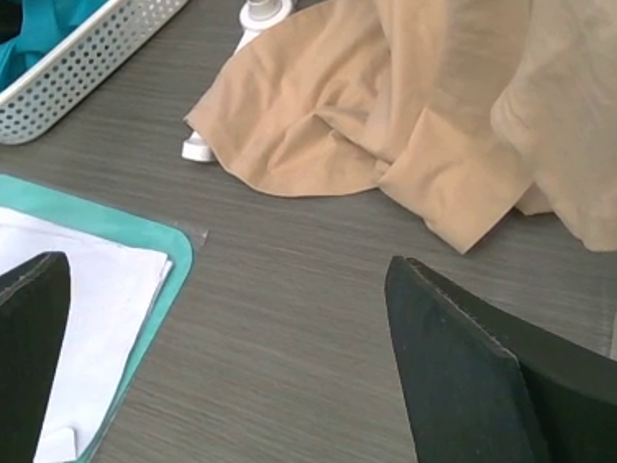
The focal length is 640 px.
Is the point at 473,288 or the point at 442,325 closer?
the point at 442,325

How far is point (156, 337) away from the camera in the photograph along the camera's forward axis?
0.52 meters

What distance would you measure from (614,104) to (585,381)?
0.22 metres

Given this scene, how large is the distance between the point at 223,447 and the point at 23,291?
37.3 centimetres

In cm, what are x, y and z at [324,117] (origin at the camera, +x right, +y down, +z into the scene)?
(1.2, -9.8, 55.4)

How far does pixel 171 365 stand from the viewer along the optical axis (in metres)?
0.50

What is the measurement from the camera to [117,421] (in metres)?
0.49

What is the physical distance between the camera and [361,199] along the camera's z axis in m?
0.54

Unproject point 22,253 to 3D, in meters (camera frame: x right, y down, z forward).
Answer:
(-0.275, 0.022, 0.593)

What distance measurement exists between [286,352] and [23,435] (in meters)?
0.37

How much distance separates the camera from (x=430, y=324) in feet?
0.40

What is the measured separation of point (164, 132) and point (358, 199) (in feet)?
0.72

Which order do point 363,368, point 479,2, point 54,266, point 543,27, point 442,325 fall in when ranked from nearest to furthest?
1. point 442,325
2. point 54,266
3. point 543,27
4. point 479,2
5. point 363,368

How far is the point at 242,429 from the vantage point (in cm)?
46.5

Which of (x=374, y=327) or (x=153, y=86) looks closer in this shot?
(x=374, y=327)

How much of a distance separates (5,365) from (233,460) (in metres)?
0.37

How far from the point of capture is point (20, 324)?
11.4 cm

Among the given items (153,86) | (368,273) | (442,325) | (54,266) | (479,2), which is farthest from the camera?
(153,86)

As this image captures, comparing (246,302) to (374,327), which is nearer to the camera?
(374,327)

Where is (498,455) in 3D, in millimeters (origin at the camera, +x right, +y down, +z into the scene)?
(26, 31, 93)

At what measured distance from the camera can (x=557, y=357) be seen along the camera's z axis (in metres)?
0.09

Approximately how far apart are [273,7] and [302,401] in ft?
1.26

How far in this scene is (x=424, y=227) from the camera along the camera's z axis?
0.51 meters
